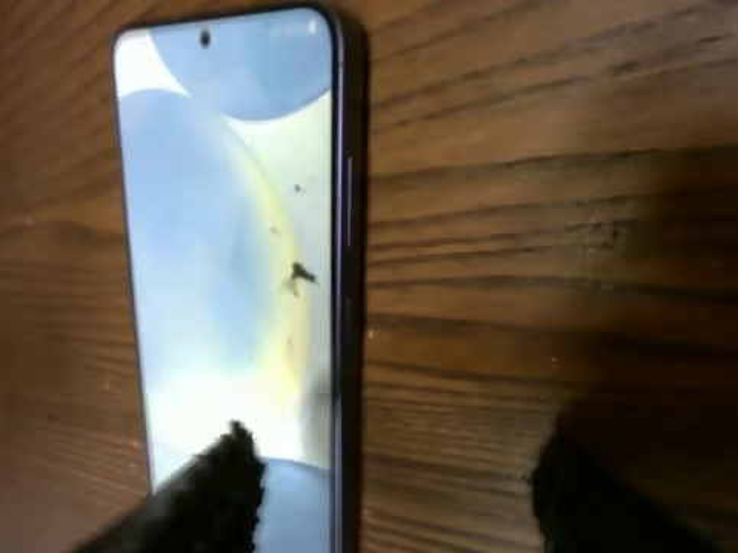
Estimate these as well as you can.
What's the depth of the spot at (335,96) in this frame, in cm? About 9.8 cm
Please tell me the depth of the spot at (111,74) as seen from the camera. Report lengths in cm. About 14.9 cm
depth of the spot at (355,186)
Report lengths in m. About 0.104 m
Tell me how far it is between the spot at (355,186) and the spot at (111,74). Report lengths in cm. About 9.2 cm
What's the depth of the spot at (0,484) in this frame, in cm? About 25.6 cm
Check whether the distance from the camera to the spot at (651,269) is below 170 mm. Yep
